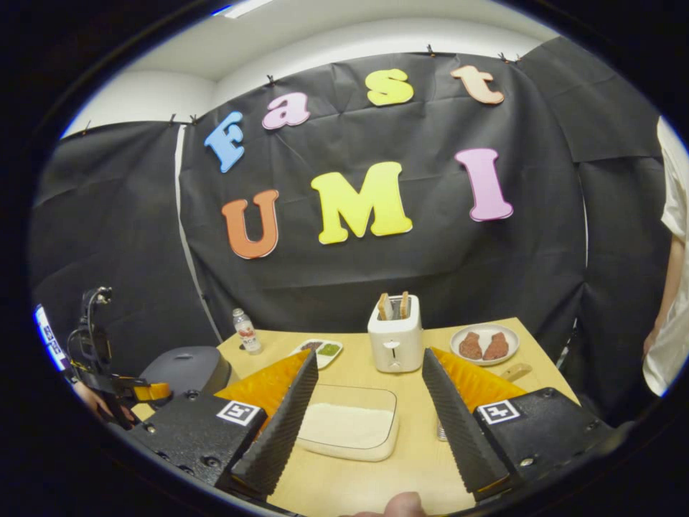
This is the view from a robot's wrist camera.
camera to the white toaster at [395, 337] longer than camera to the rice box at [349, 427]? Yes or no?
yes
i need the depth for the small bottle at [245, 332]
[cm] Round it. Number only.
69
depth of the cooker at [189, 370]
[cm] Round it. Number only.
36
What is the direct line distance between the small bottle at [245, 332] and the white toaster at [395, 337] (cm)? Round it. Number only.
50
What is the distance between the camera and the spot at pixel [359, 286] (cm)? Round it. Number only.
87
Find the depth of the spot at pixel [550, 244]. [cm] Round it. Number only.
63
